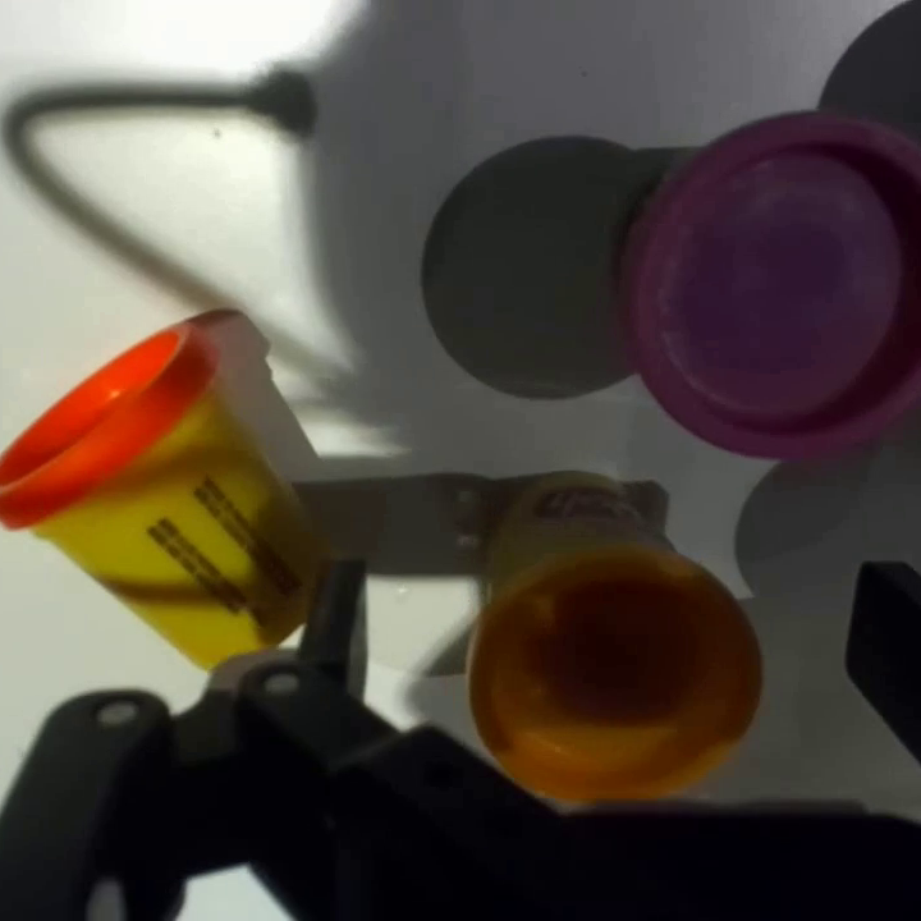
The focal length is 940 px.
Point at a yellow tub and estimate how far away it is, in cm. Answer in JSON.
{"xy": [164, 512], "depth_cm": 16.7}
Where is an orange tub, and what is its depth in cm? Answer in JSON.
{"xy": [610, 659], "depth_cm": 16.8}
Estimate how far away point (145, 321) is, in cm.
19.6
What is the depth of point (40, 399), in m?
0.202
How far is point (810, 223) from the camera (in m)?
0.140
